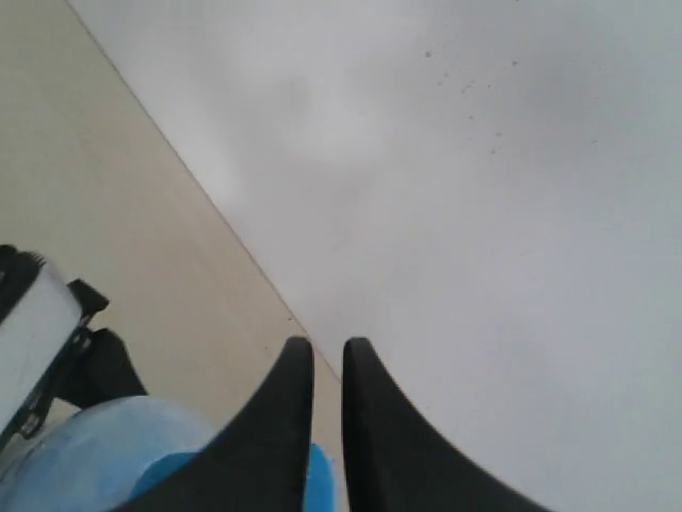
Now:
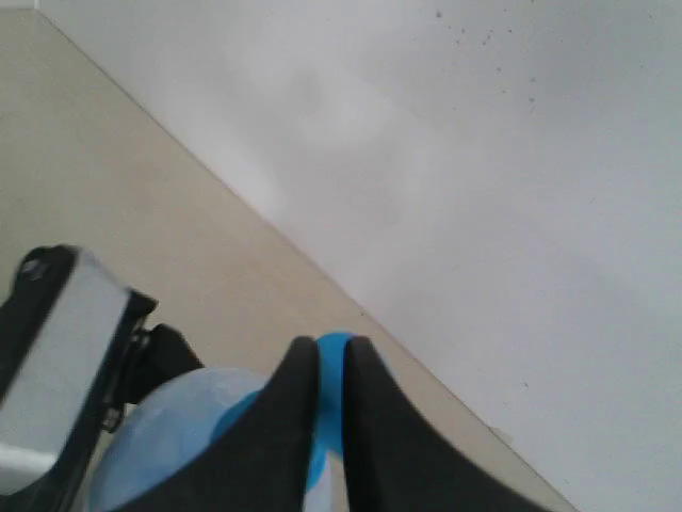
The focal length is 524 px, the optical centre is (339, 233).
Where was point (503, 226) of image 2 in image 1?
[449, 261]
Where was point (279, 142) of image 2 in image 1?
[249, 136]
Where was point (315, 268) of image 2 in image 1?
[262, 265]
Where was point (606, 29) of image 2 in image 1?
[574, 103]
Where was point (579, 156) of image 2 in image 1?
[529, 211]
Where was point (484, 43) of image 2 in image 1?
[464, 89]
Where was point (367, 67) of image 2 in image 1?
[350, 85]
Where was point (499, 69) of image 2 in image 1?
[473, 117]
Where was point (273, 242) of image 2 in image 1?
[224, 233]
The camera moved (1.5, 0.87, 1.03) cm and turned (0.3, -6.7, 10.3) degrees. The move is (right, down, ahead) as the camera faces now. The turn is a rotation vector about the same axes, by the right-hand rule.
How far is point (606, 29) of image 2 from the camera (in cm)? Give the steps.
In image 1: (574, 103)
Lens distortion: small
Corrected for the turn = (574, 103) rotated by (-0.3, 6.7, -10.3) degrees = (622, 50)
Parallax in y = 50 - 29 = 21 px
Pixels from centre = 50 - 233 = -183 px
Depth = (focal length · move down - pixels from centre · move ahead) / parallax = (524 · 0.87 - (-183) · 1.03) / 21 = (455.88 - (-188.49)) / 21 = 644.37 / 21 = 30.7 cm
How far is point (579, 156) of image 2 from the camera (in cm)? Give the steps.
In image 1: (529, 211)
Lens distortion: small
Corrected for the turn = (529, 211) rotated by (-0.3, 6.7, -10.3) degrees = (594, 172)
Parallax in y = 172 - 156 = 16 px
Pixels from centre = 172 - 233 = -61 px
Depth = (focal length · move down - pixels from centre · move ahead) / parallax = (524 · 0.87 - (-61) · 1.03) / 16 = (455.88 - (-62.83)) / 16 = 518.71 / 16 = 32.4 cm
